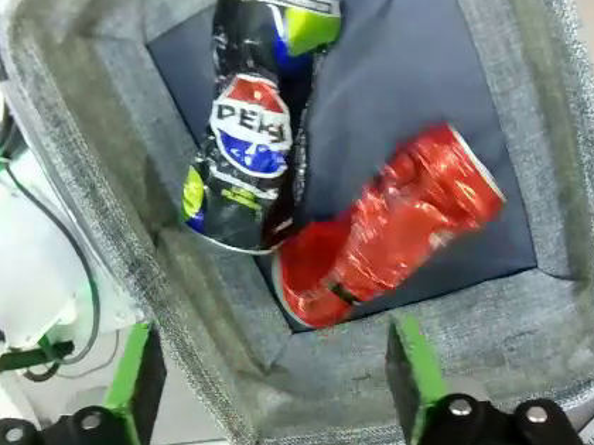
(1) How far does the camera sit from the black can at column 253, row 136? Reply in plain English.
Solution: From where the picture was taken, the black can at column 253, row 136 is about 21.8 centimeters away.
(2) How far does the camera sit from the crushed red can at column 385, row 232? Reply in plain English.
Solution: From where the picture was taken, the crushed red can at column 385, row 232 is about 24.1 centimeters away.
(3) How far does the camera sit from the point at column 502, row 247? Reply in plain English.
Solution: From where the picture was taken, the point at column 502, row 247 is about 27.6 centimeters away.
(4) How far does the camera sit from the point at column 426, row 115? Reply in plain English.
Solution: From where the picture was taken, the point at column 426, row 115 is about 25.3 centimeters away.
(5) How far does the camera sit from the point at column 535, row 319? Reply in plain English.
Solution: From where the picture was taken, the point at column 535, row 319 is about 27.4 centimeters away.
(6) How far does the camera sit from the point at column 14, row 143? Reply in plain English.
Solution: From where the picture was taken, the point at column 14, row 143 is about 42.3 centimeters away.
